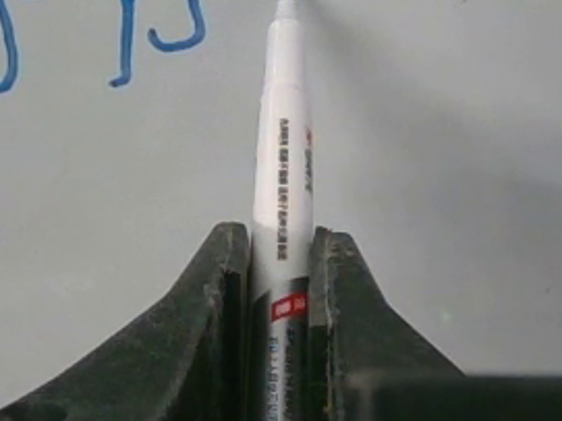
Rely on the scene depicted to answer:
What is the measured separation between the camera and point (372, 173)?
0.229 m

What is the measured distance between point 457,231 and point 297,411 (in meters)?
0.137

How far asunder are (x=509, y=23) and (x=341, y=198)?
63 millimetres

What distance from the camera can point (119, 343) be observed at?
10.1 cm

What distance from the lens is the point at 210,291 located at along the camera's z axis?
11.7 cm

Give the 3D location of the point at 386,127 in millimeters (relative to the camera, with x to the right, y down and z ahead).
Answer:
(26, -21, 220)

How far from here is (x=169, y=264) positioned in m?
0.250

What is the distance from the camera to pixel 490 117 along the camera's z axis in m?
0.218

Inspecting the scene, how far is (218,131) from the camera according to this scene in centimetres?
22.0

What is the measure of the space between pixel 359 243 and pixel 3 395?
123 mm

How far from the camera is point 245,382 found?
121 millimetres

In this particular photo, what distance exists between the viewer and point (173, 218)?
23.8 cm

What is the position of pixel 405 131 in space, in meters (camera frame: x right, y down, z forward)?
(0.031, -0.020, 0.220)

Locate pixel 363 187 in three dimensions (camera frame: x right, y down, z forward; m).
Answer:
(0.022, -0.006, 0.232)

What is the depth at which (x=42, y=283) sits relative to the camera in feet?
0.831

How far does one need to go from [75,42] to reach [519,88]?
105 mm
